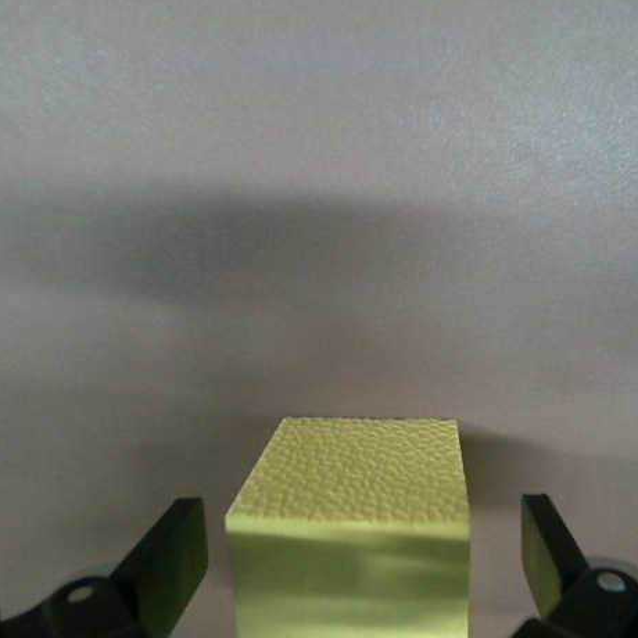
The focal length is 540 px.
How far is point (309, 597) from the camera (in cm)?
12.7
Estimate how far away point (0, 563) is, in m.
0.199
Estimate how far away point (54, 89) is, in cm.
16.1
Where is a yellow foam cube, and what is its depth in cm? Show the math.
Position in the image: (348, 523)
Edges: (226, 527), (469, 527)
Apparent size = 469 − 226 = 243 px
Actual size ≈ 5.7 cm
Distance = focal length × actual size ÷ apparent size = 540 × 5.7 ÷ 243 = 12.7 cm
